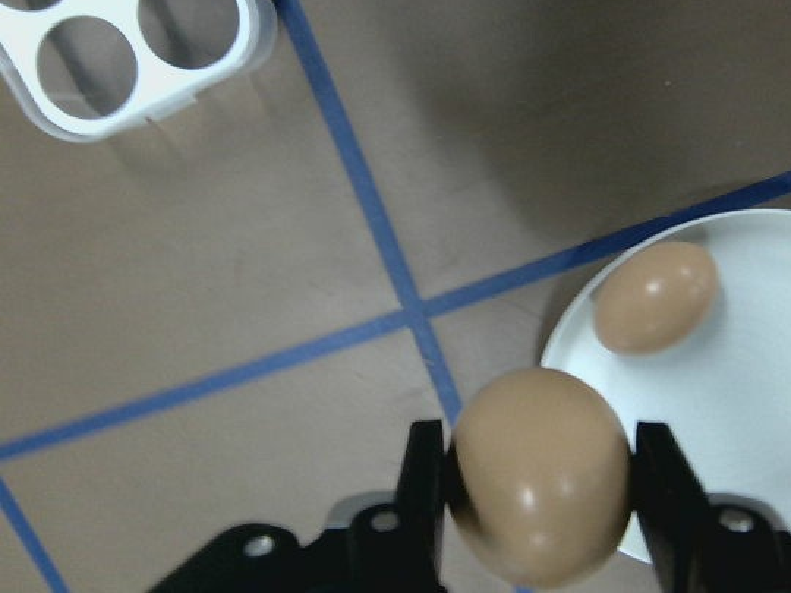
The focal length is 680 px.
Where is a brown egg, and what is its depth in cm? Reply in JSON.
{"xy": [538, 453], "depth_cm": 14.4}
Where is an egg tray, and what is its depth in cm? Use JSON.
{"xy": [112, 40], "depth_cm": 27.5}
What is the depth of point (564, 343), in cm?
30.5
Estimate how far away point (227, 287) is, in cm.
31.4
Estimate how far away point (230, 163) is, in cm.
29.9
